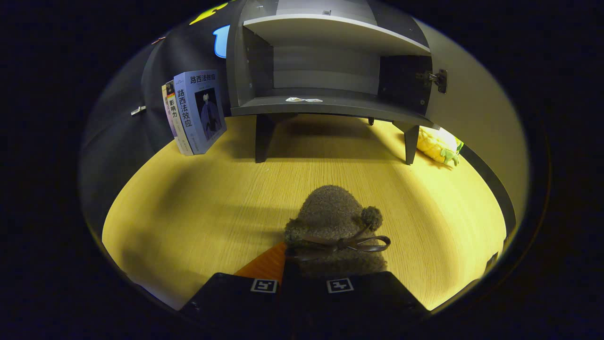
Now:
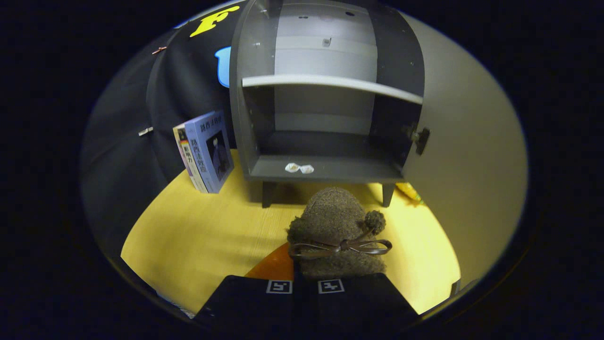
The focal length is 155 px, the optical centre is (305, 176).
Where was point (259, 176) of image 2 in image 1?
[253, 107]
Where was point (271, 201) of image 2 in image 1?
[267, 155]
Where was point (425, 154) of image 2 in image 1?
[448, 92]
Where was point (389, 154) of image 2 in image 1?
[405, 105]
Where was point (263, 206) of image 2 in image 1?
[257, 161]
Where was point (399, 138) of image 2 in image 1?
[415, 86]
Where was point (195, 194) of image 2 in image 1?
[179, 158]
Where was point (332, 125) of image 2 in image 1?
[337, 83]
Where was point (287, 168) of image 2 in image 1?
[288, 100]
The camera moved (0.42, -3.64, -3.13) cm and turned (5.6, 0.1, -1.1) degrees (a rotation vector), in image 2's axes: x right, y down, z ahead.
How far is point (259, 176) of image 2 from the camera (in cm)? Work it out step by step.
Same point in image 1: (253, 107)
Lens distortion: too large to triangulate
Depth by eye: about 10.8 cm
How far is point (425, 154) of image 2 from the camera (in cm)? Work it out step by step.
Same point in image 1: (448, 92)
Lens distortion: too large to triangulate
Depth by eye: about 8.4 cm
